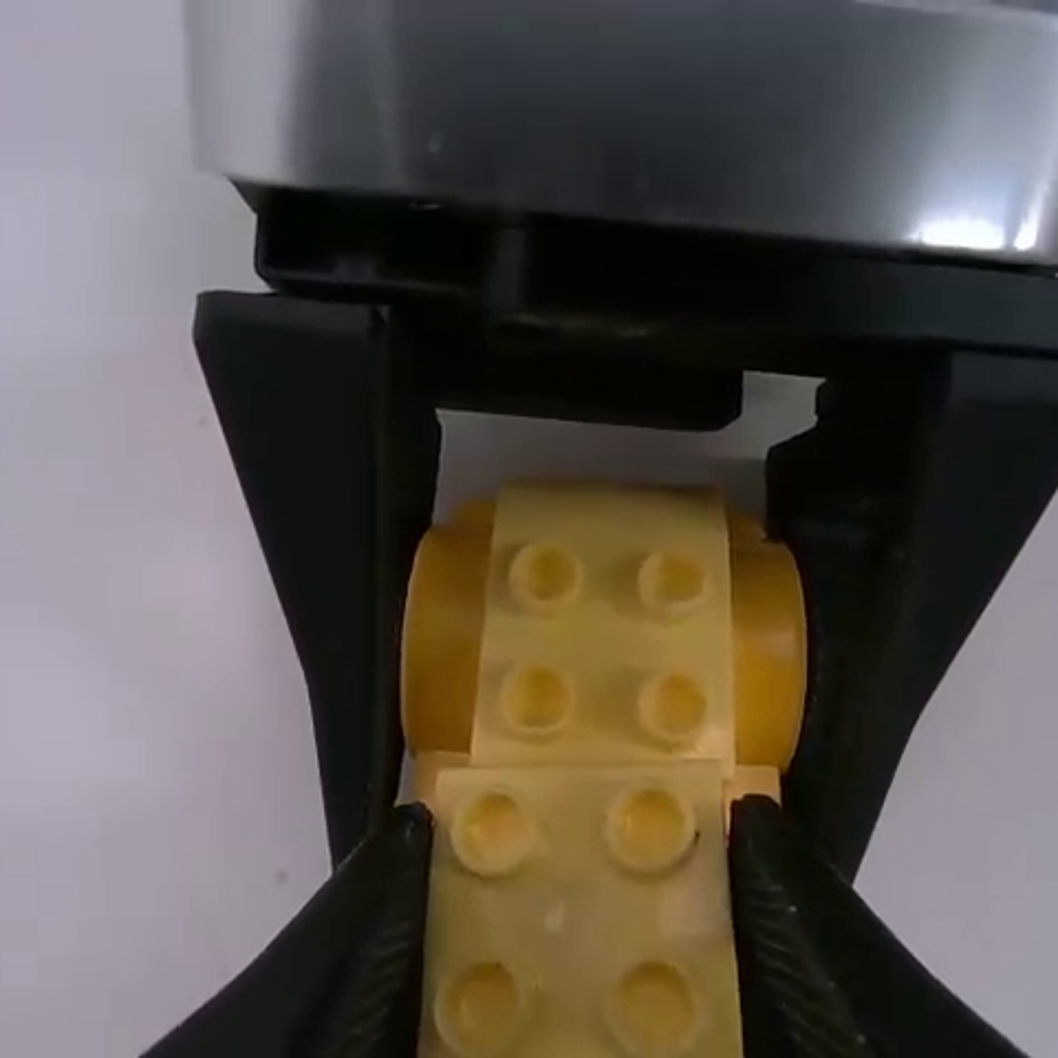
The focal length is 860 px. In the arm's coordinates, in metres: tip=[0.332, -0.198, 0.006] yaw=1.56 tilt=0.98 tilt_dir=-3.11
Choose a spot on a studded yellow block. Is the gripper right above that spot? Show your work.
Studded yellow block: at (587, 909)
Where the gripper would land: (589, 849)
Error right in the picture ≈ 0.000 m
Error up in the picture ≈ -0.007 m
Picture right, in the arm's axes = (cos(yaw), sin(yaw)) = (cos(1.56), sin(1.56)) = (0.011, 1.000)
Picture up, in the arm's axes = (-sin(yaw), cos(yaw)) = (-1.000, 0.011)
Move = error right × picture right + error up × picture up = 0.000 × (0.011, 1.000) + (-0.007) × (-1.000, 0.011) = (0.007, 0.000) m
Goal = tip + move = (0.332, -0.198) + (0.007, 0.000) = (0.339, -0.198) m
Distance to move = √(0.007² + 0.000²) = 0.007 m
Lined up (within 0.02 m)? 0.007 < 0.02, so yes
